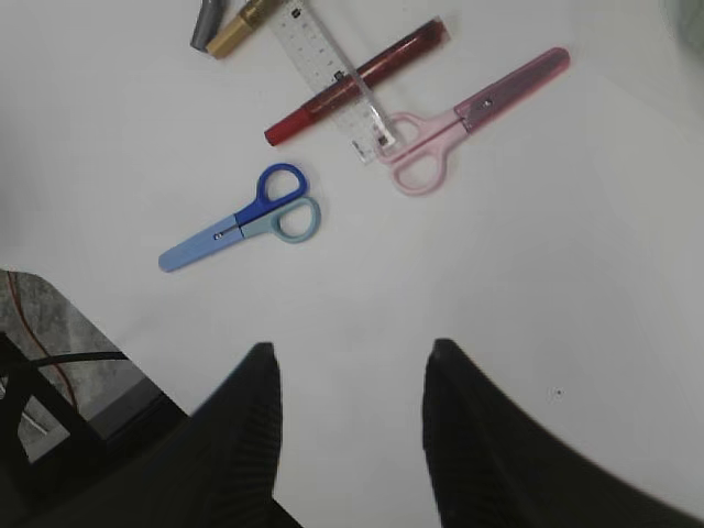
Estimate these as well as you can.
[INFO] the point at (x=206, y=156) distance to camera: 0.378 m
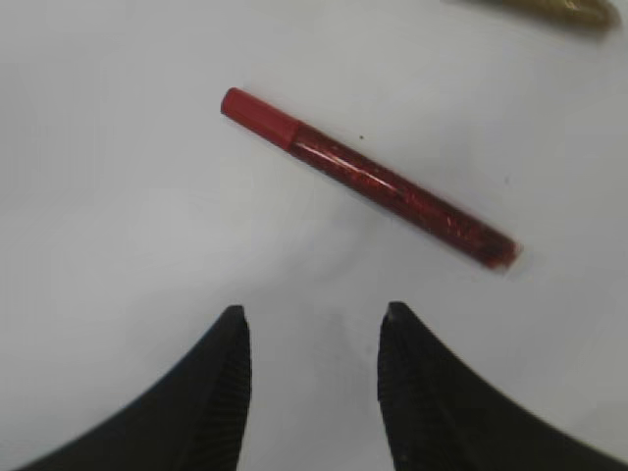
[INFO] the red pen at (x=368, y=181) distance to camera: 0.189 m
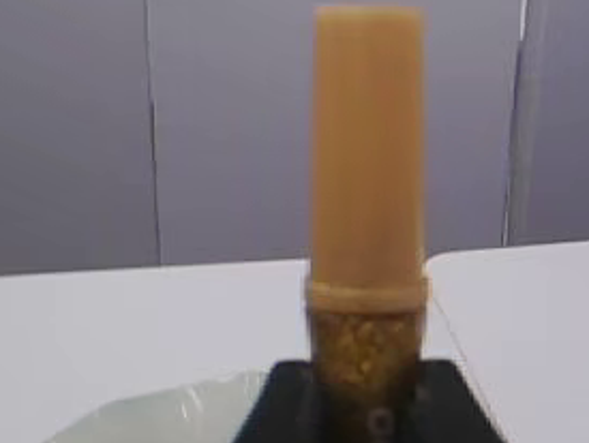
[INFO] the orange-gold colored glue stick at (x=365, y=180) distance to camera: 0.105 m
